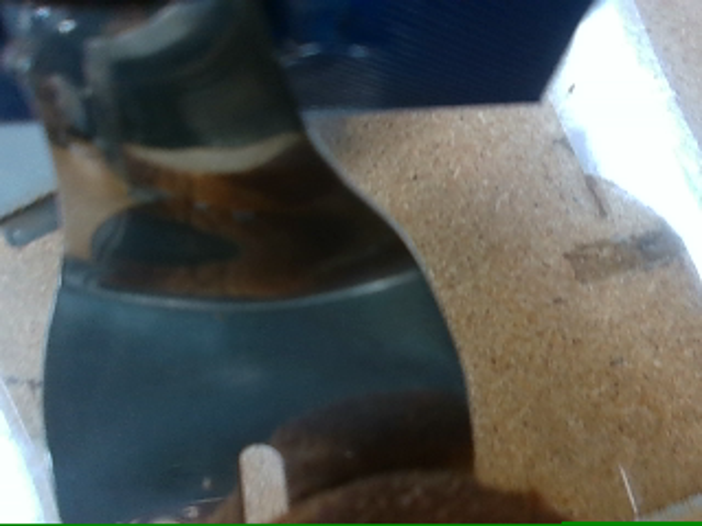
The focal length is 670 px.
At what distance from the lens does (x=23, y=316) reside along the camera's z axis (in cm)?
23.8

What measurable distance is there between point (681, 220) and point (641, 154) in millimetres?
24

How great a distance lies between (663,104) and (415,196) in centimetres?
8.2

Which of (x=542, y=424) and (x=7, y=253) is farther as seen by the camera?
(x=7, y=253)

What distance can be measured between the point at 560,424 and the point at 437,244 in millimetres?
68

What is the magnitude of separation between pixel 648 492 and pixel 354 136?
0.144 metres

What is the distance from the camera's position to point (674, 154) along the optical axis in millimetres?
210

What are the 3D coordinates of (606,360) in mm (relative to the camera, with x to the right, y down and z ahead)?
(76, 31, 208)

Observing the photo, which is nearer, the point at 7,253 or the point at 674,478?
the point at 674,478

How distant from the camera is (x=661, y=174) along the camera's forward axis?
0.210 metres

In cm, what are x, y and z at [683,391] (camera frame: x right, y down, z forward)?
(9.7, 4.0, 20.5)

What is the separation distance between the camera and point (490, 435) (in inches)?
8.33

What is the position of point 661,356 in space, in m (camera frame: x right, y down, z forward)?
(0.092, 0.029, 0.206)

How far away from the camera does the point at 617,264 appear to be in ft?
0.690

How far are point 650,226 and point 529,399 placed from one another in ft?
0.215

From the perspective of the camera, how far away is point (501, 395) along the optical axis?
0.212m

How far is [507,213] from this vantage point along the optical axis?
216 millimetres

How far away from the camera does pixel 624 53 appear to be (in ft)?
0.703

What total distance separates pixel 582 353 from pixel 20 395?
0.190 metres

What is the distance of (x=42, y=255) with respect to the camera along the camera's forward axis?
0.239 metres
